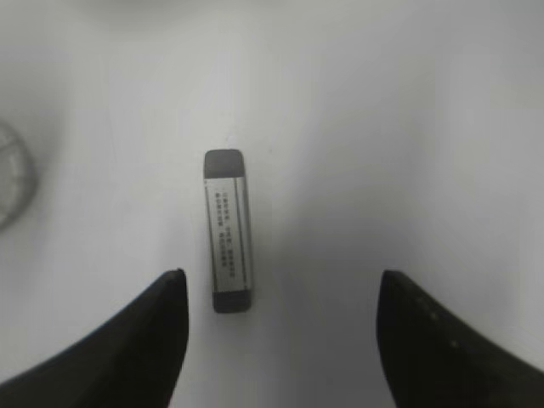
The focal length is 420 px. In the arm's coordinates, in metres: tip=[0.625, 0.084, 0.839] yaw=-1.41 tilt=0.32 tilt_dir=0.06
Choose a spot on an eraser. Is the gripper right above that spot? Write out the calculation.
Eraser: at (228, 231)
Going straight down, the gripper lands at: (274, 266)
Error right in the picture ~ -0.019 m
Error up in the picture ~ 0.016 m
Picture right, in the arm's axes = (cos(yaw), sin(yaw)) = (cos(-1.41), sin(-1.41)) = (0.160, -0.987)
Picture up, in the arm's axes = (-sin(yaw), cos(yaw)) = (0.987, 0.160)
Move = error right * picture right + error up * picture up = -0.019 * (0.160, -0.987) + 0.016 * (0.987, 0.160) = (0.013, 0.021) m
Target = tip + move = (0.625, 0.084) + (0.013, 0.021) = (0.638, 0.105) m
Distance to move = sqrt(0.013**2 + 0.021**2) = 0.025 m
Lined up (within 0.02 m)? 0.025 >= 0.02, so no
